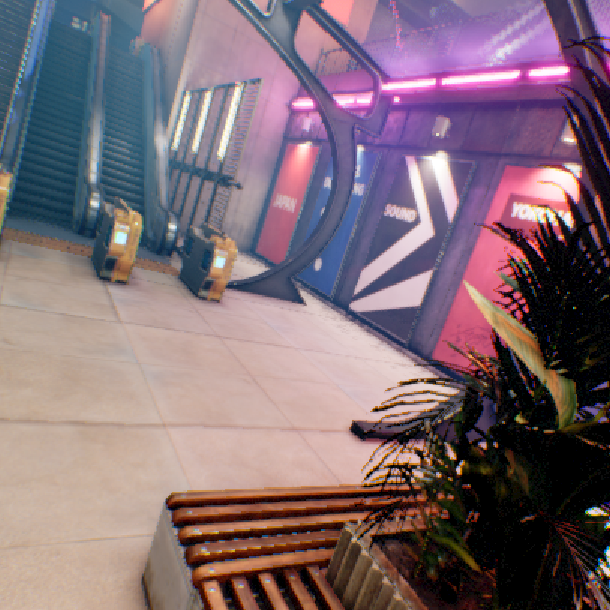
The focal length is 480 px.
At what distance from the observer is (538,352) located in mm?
2126

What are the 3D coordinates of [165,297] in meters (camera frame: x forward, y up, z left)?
(9.47, 0.12, 2.65)

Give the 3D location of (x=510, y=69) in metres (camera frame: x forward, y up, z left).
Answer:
(8.97, 4.42, -3.90)

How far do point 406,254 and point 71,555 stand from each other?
10023mm

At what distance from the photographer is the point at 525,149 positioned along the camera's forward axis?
31.0ft

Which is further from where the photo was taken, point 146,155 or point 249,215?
point 249,215

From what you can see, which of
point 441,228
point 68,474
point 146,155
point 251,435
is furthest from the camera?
point 146,155

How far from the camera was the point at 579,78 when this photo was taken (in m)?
5.74

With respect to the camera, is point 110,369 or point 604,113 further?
point 110,369

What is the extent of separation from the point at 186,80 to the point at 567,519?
1850 cm

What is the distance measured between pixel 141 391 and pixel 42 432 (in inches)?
51.2

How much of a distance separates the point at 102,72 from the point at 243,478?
677 inches

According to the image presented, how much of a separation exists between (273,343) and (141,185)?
10234mm

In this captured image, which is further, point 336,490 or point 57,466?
point 57,466

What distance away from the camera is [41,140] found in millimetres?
15199

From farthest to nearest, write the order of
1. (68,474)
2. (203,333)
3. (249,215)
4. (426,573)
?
(249,215)
(203,333)
(68,474)
(426,573)

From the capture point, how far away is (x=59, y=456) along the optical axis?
3.86 meters

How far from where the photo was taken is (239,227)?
19800mm

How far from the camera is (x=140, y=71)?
67.6 ft

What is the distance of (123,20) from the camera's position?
155 ft

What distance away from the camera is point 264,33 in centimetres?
1071

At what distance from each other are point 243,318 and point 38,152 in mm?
9657

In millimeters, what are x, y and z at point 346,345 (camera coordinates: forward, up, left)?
(10316, -894, -938)
